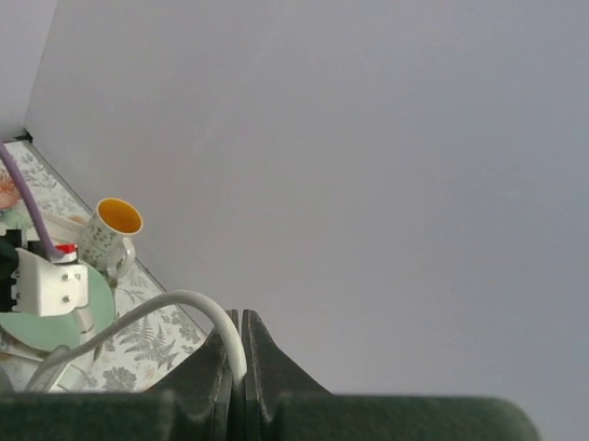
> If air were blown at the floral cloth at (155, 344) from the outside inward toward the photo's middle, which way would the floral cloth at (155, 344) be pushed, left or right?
right
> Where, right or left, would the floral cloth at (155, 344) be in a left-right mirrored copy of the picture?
right
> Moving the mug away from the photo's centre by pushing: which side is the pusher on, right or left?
right
